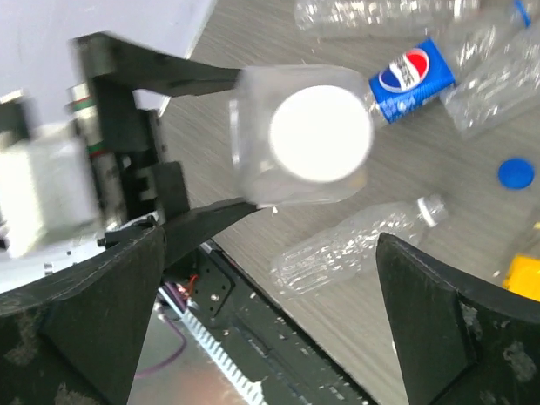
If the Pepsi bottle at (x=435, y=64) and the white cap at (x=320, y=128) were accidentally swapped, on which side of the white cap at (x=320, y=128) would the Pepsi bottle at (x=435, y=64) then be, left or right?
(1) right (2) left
2
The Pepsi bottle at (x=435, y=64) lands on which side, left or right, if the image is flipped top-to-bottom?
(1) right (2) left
1
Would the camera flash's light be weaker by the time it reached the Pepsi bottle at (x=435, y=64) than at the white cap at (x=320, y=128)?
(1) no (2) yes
2
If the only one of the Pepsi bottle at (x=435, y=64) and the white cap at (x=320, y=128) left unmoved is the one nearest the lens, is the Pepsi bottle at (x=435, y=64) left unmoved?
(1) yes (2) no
2
